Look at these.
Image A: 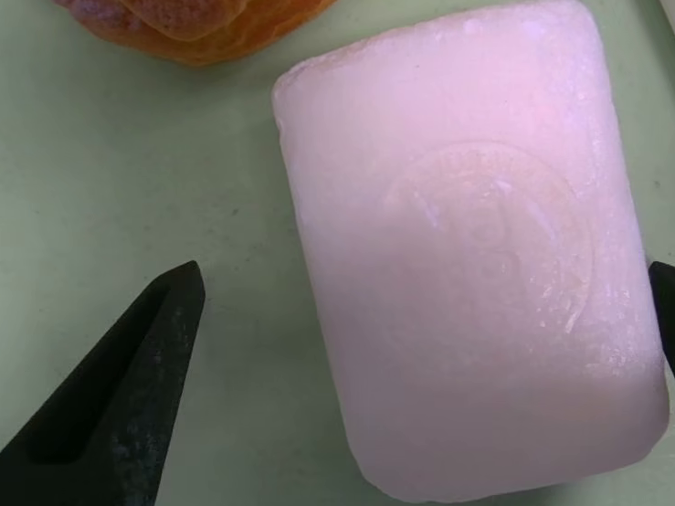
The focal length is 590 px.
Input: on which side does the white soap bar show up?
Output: right
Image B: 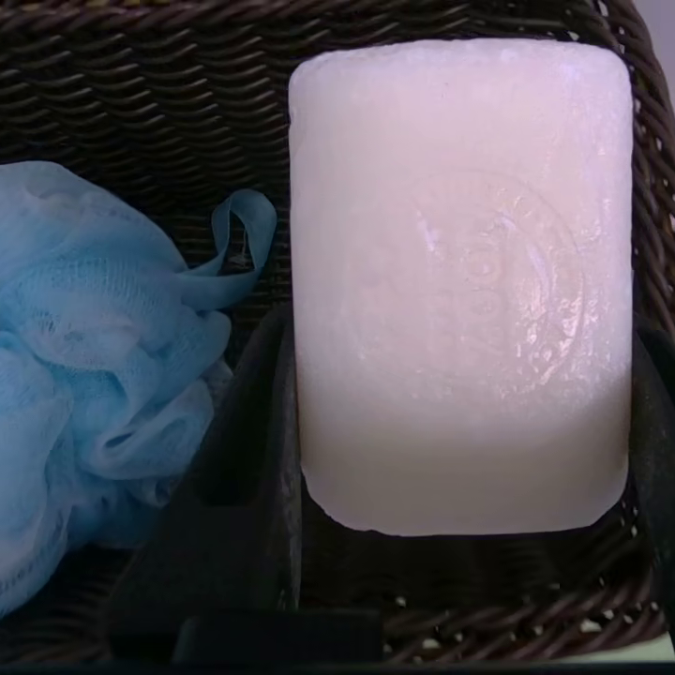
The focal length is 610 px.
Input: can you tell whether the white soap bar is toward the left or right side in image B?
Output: right
